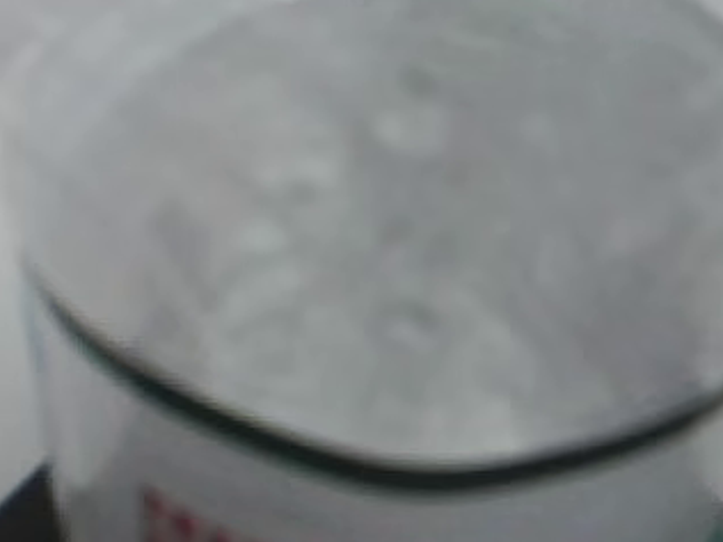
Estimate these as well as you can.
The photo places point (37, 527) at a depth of 92 millimeters.
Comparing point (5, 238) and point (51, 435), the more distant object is point (5, 238).
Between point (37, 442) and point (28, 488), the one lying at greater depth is point (37, 442).
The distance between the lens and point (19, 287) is 246 millimeters.
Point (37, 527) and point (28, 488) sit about 5 millimeters from each other.
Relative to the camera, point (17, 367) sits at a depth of 227 millimeters.
